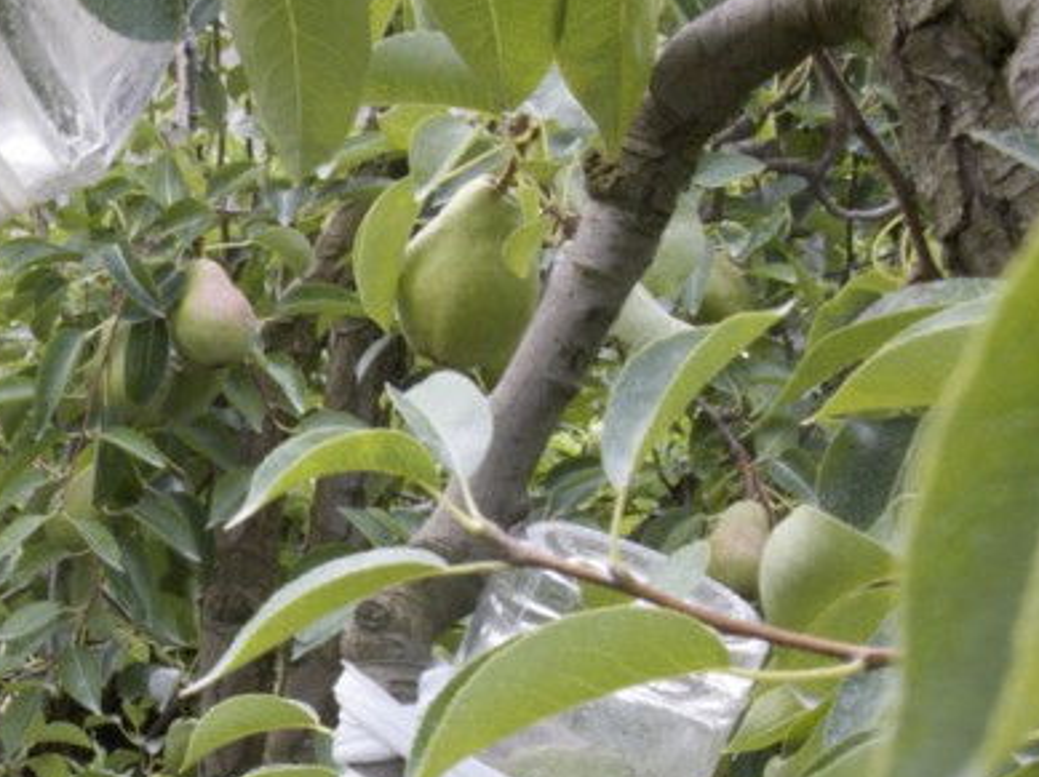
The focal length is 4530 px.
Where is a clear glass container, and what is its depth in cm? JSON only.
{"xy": [588, 775], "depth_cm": 126.5}
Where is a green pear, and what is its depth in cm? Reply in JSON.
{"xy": [466, 284], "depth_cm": 160.4}
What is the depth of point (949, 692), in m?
0.70
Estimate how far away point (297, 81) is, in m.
1.35
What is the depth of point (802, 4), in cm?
132.4
